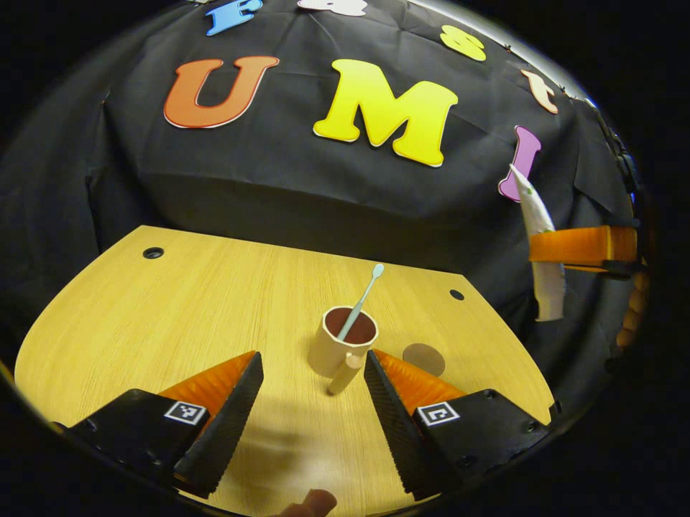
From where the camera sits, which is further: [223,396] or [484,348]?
[484,348]

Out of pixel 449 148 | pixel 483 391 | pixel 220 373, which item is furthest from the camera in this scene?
pixel 449 148

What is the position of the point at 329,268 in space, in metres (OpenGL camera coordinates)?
(-0.039, -0.028, -0.578)

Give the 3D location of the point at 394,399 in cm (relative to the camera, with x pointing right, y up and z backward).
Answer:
(2.6, -7.5, -8.8)

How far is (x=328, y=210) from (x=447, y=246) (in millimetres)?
397

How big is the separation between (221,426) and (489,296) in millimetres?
1009

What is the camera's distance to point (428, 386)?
0.097 metres

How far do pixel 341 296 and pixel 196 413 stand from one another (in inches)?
16.85

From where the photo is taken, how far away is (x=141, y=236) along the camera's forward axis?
0.429 metres

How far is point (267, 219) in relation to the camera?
0.548 metres

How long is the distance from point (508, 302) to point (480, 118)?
0.794 meters

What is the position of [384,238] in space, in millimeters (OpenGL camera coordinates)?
(112, 65, -632)

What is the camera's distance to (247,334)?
1.024 feet

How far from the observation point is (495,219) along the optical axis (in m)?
0.637

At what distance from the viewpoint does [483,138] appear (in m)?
0.498

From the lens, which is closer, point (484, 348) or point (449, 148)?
point (484, 348)

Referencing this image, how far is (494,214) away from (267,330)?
74.8cm

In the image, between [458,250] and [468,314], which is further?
[458,250]

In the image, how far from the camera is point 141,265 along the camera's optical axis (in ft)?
1.130

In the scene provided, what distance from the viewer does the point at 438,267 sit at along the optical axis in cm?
72.7

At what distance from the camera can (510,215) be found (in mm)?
629

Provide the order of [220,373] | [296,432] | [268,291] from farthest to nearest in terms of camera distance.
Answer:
[268,291], [296,432], [220,373]

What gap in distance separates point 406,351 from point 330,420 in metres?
0.200
